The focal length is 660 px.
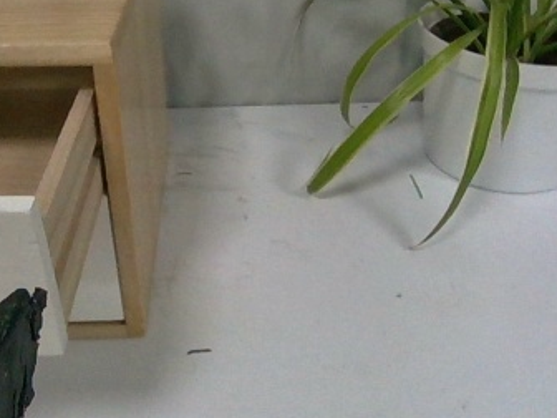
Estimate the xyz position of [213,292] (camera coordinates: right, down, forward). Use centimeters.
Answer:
(-4.8, 6.0, 48.0)

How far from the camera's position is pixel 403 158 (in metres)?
0.634

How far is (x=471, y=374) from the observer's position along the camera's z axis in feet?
1.414

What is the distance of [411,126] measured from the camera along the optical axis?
0.682 m

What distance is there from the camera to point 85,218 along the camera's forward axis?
32.3cm

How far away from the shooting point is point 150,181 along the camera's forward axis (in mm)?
470

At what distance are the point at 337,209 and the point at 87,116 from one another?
0.939 feet

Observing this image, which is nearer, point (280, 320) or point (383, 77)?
point (280, 320)

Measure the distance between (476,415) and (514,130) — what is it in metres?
0.240

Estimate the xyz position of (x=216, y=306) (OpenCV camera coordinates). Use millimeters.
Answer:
(-44, 67, 469)

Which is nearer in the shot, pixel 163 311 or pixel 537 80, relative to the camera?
pixel 163 311

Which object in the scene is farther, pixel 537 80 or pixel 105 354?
pixel 537 80

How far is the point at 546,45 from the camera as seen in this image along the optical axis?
582 mm

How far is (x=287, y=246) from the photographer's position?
1.723ft

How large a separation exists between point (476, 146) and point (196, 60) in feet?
1.007

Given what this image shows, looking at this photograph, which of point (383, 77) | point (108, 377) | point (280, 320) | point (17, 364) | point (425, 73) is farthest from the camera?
point (383, 77)

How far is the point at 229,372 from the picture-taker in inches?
16.66

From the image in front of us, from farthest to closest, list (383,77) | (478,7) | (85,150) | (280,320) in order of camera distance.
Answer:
(383,77) > (478,7) > (280,320) > (85,150)

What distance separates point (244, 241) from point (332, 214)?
0.264 feet

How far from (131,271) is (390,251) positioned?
0.697 ft

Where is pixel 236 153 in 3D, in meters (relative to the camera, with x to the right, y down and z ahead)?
(-0.041, -0.054, 0.633)

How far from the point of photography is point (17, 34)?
322 millimetres

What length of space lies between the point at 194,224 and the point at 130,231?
6.23 inches
